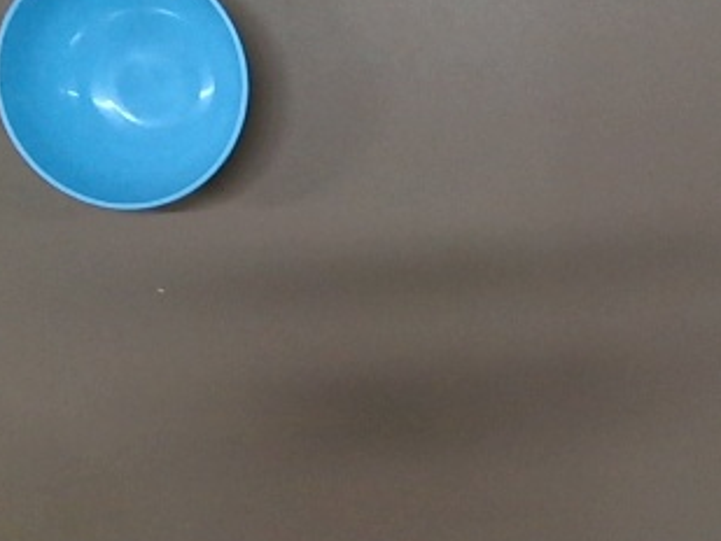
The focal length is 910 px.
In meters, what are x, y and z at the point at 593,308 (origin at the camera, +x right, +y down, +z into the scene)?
(0.141, 0.023, 0.535)

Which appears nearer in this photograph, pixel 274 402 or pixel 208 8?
pixel 208 8

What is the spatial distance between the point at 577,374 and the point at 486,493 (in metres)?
0.095

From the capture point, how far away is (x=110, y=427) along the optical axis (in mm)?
582

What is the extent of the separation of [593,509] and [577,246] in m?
0.169

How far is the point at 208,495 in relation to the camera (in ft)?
1.920

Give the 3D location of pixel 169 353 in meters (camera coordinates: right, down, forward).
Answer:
(-0.116, 0.050, 0.568)

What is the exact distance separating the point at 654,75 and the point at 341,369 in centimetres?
25.5

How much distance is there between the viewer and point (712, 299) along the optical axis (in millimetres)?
526

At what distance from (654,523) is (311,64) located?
353mm

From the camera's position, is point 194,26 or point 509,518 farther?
point 509,518

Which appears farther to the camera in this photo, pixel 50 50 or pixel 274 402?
pixel 274 402

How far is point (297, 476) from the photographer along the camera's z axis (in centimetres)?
57.7

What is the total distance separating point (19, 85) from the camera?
49.6 centimetres

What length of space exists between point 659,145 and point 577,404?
0.164m

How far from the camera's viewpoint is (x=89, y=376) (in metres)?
0.576

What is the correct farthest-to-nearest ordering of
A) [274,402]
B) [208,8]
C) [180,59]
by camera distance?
1. [274,402]
2. [180,59]
3. [208,8]

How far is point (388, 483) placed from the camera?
571mm

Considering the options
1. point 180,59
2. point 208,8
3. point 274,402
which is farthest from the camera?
point 274,402

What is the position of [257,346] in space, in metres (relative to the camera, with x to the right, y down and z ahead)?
(-0.061, 0.046, 0.561)

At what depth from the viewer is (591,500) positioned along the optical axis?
22.05 inches

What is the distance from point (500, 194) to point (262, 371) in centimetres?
18.1

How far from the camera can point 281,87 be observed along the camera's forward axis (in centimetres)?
52.6
